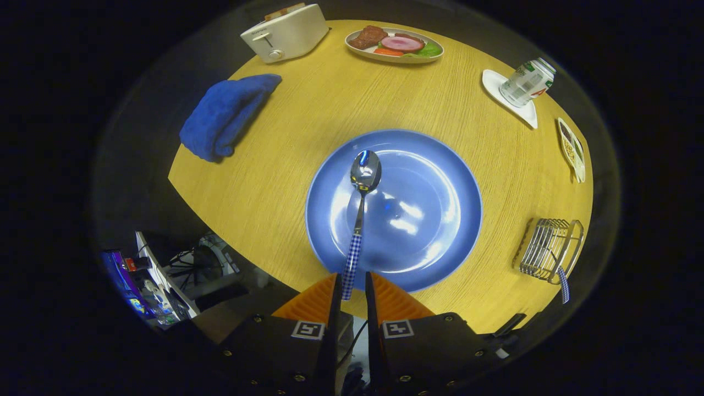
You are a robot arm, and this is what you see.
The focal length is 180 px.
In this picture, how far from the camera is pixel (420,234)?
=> around 20.3 cm
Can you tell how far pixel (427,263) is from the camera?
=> around 19.6 cm
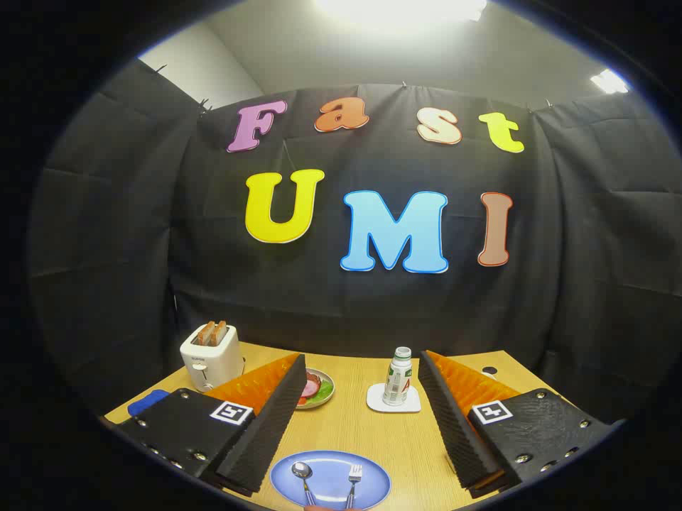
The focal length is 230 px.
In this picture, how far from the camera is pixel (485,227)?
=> around 66.8 cm
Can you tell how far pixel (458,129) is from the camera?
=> around 66.5 cm
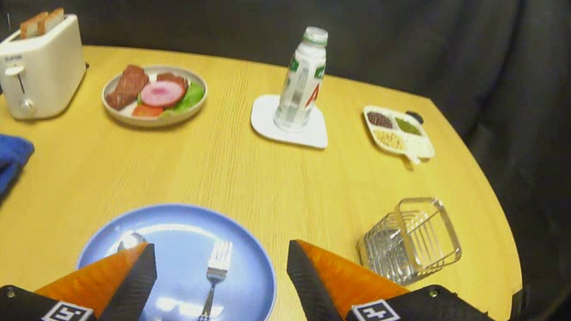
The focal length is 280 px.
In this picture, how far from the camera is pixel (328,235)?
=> around 34.7 cm
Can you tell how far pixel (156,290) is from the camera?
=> around 23.1 cm
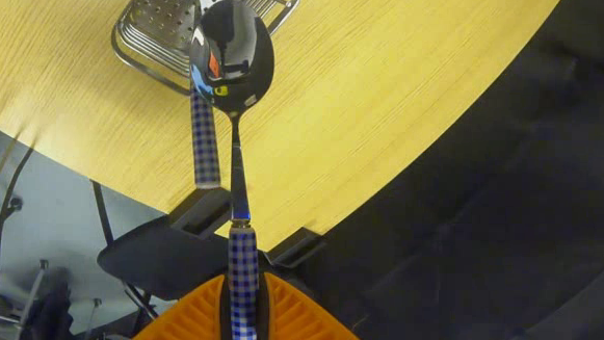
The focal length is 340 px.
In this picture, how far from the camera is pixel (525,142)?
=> around 61.1 cm
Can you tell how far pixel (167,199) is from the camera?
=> around 37.2 cm
